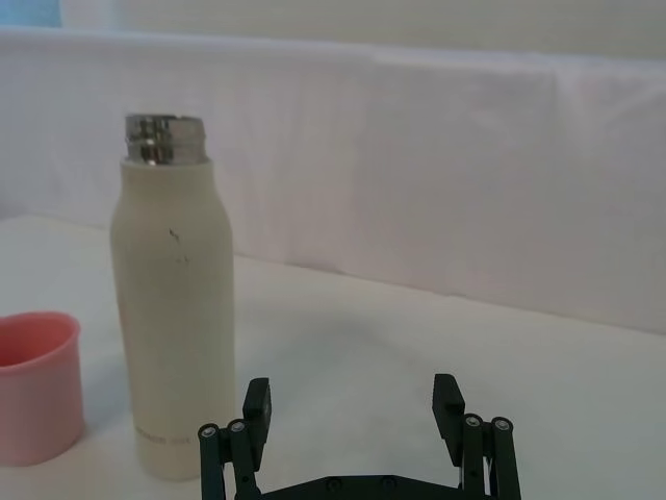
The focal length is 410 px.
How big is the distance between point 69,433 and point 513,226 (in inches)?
18.77

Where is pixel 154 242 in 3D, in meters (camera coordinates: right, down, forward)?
(-0.092, -0.007, 0.206)

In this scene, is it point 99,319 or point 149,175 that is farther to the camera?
point 99,319

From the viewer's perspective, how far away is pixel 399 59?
46.4 centimetres

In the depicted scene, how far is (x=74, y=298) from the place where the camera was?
1.557 ft

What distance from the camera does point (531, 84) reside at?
0.43 meters

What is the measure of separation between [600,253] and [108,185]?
2.274 ft

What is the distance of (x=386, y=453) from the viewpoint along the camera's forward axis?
297 mm

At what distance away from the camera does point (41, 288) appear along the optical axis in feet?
1.61

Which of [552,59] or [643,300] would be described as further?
[643,300]

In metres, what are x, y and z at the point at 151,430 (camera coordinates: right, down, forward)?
(-0.111, 0.105, 0.244)

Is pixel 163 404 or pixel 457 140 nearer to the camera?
pixel 163 404

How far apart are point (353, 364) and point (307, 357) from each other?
1.77 inches

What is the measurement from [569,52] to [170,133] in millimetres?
488

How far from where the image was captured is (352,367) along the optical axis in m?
0.39

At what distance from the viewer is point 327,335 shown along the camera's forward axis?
440mm

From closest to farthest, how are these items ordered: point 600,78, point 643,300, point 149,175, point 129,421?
point 149,175 → point 129,421 → point 600,78 → point 643,300

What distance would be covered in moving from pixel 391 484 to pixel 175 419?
162mm

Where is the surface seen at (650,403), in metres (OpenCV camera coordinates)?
(0.285, 0.133, 0.368)

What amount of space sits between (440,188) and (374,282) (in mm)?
160

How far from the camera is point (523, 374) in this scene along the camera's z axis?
39.9 cm

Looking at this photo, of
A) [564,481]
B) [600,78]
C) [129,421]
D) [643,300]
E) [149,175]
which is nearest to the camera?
[149,175]

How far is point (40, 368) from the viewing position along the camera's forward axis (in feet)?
0.80
